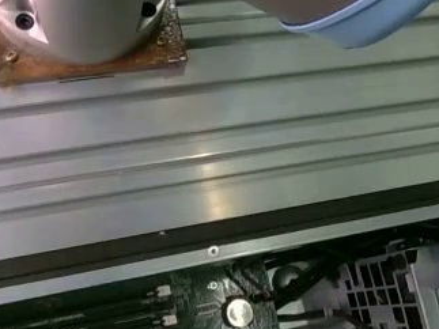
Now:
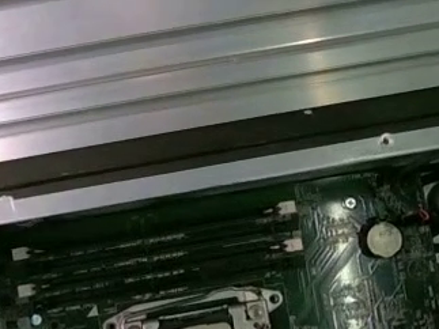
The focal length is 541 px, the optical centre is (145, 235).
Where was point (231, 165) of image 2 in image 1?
[112, 269]
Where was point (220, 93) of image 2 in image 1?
[110, 198]
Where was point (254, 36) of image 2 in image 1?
[136, 154]
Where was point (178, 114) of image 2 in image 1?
[77, 216]
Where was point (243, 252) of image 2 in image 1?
[131, 327]
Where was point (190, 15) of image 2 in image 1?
[86, 137]
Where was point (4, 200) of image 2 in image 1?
out of view
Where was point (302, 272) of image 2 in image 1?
out of view
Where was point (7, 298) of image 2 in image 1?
out of view
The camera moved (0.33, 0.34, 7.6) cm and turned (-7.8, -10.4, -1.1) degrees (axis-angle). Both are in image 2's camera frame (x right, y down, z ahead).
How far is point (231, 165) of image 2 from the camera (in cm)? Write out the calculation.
Same point in image 1: (112, 269)
Lens distortion: small
Corrected for the turn = (112, 269) rotated by (7.8, 10.4, 1.1) degrees = (211, 195)
Shift in y = 195 − 165 = 30 px
Pixels from centre = 195 − 235 = -40 px
Depth = (focal length × move down − pixels from centre × move ahead) ÷ shift = (541 × 0.34 − (-40) × 7.6) ÷ 30 = (183.94 − (-304)) ÷ 30 = 487.94 ÷ 30 = 16.3 cm
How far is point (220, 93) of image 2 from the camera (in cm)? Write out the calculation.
Same point in image 1: (110, 198)
Lens distortion: small
Corrected for the turn = (110, 198) rotated by (7.8, 10.4, 1.1) degrees = (210, 123)
Shift in y = 123 − 93 = 30 px
Pixels from centre = 123 − 235 = -112 px
Depth = (focal length × move down − pixels from centre × move ahead) ÷ shift = (541 × 0.34 − (-112) × 7.6) ÷ 30 = (183.94 − (-851.2)) ÷ 30 = 1035.14 ÷ 30 = 34.5 cm
